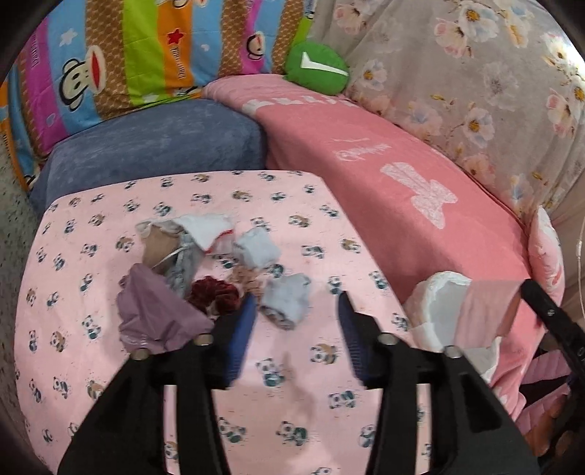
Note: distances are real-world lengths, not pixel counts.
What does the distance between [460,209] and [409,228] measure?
263mm

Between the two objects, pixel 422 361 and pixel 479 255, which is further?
pixel 479 255

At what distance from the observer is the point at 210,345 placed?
0.073 metres

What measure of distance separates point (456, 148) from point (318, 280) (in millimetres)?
944

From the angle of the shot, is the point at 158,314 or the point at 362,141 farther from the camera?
the point at 362,141

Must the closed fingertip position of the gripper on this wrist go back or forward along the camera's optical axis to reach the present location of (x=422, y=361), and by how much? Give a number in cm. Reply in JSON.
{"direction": "back", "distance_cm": 6.9}

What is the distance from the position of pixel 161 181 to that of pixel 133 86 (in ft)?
1.740

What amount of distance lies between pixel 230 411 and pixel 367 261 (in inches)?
12.13

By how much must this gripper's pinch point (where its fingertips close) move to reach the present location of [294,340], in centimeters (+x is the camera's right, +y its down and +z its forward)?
(-0.4, 8.9, 12.7)

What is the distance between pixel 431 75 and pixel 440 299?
91.6 cm

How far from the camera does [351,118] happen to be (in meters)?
0.761

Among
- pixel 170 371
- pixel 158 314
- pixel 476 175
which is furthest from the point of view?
pixel 476 175

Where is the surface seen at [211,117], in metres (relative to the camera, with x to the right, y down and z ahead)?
(-0.287, -0.404, 0.629)

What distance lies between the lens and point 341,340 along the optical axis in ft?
0.887

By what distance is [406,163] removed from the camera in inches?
23.85

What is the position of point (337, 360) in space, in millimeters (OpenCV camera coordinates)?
(50, 152, 252)

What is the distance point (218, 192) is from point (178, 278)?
200 mm

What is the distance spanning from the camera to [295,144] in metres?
0.579

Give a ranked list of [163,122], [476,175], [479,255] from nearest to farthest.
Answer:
[479,255]
[163,122]
[476,175]

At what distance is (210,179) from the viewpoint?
1.344 ft

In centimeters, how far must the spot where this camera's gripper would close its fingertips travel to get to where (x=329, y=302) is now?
18.7

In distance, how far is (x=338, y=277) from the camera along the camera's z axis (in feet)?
1.102

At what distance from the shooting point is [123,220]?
0.973ft

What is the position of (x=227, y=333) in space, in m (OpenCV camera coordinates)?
(-0.029, 0.038, 0.083)

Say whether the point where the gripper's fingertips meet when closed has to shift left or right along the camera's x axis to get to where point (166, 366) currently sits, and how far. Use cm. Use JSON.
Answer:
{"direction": "left", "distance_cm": 4.9}

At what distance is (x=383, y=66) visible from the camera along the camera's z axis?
0.779m

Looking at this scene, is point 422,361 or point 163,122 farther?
point 163,122
